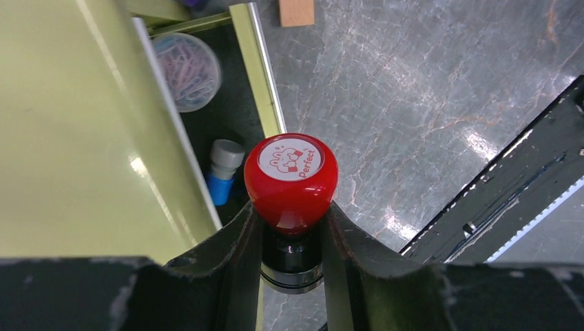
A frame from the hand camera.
the spot at pixel x=554, y=198 depth estimate (inches): 15.7
the spot at pixel x=293, y=249 distance from lens (inches): 5.0
the spot at pixel x=496, y=248-the spot at pixel x=301, y=218 closer to camera: spot at pixel x=301, y=218
the spot at pixel x=301, y=218 ↔ the spot at pixel x=293, y=249 distance (inches): 0.9
